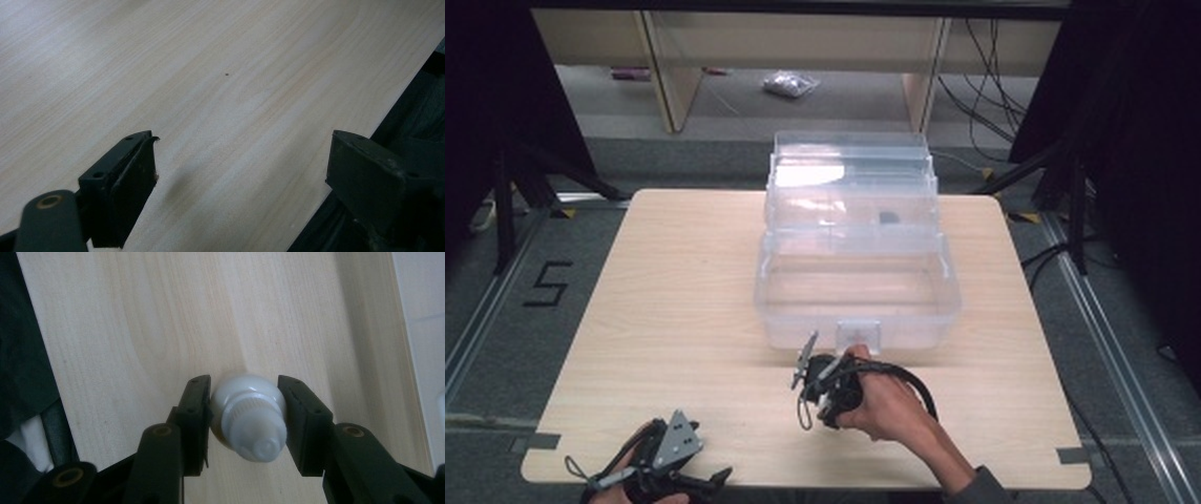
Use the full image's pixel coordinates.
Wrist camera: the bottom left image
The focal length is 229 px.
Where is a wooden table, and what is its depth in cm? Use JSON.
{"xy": [130, 331], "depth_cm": 13.1}
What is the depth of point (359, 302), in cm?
13.9
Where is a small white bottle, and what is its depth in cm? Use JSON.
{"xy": [247, 420], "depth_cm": 7.2}
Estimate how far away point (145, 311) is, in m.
0.131
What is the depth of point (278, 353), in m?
0.139
